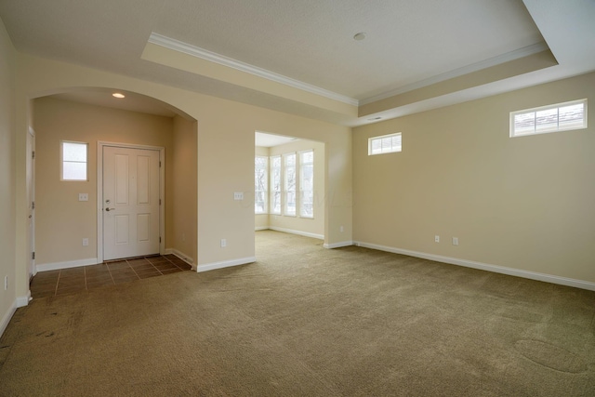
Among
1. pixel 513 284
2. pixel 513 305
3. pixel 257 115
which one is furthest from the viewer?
pixel 257 115

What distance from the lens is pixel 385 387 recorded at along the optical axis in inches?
71.8

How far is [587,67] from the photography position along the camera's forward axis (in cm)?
342

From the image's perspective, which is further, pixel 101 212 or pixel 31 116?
pixel 101 212

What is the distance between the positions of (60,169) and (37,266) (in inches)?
63.2

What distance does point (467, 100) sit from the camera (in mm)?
4648

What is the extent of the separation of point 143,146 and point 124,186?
0.87 metres

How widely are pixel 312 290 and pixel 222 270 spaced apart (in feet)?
5.45

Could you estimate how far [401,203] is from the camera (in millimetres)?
5684

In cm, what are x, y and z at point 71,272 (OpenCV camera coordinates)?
(-361, 119, 442)

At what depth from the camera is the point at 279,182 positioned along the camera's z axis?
930 cm

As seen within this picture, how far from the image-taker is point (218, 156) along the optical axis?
4559 millimetres

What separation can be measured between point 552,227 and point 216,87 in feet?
17.1

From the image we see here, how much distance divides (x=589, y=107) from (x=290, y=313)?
4.58 meters

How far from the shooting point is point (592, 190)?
359cm

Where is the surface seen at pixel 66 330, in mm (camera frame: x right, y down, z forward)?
(-2135, 1220, 2559)

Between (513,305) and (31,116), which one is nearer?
(513,305)

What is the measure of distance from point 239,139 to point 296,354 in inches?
141

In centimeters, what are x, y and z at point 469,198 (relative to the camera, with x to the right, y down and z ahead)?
(291, 0, 470)

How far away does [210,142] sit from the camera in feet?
14.6

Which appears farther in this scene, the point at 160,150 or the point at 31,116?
the point at 160,150

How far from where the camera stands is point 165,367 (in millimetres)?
2021

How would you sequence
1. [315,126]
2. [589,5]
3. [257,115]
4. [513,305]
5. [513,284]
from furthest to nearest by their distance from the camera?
[315,126]
[257,115]
[513,284]
[513,305]
[589,5]
